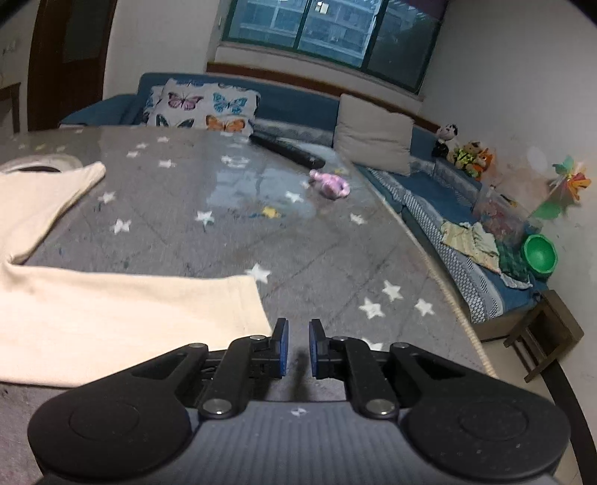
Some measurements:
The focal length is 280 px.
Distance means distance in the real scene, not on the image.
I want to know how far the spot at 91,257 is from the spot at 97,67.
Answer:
roughly 2.25 m
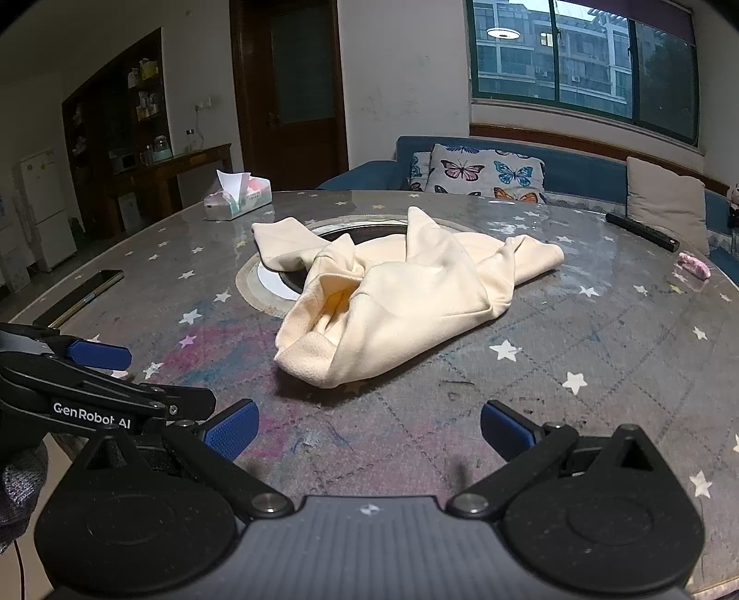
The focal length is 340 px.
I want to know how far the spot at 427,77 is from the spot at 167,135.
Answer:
roughly 2.27 m
